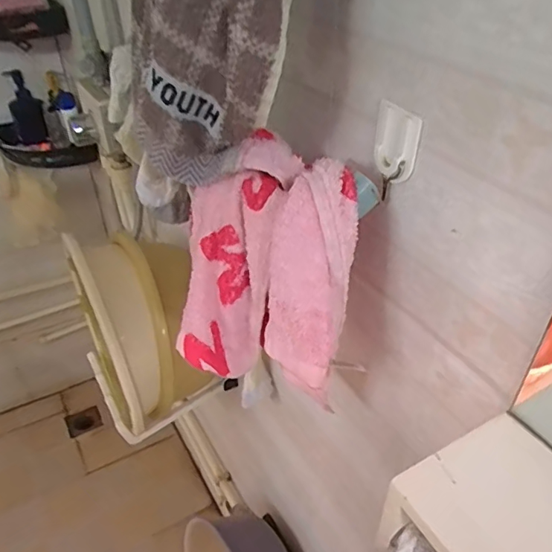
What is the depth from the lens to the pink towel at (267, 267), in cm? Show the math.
Opposite edges: (264, 128), (226, 378)
Physical span parallel to the image plane ≈ 19.2 cm
Span in the image = √((264 - 226)² + (378 - 128)²) = 253 px
Focal length ≈ 510 px
Depth = focal length · physical span / span in the image = 510 · 19.2 / 253 = 38.7 cm
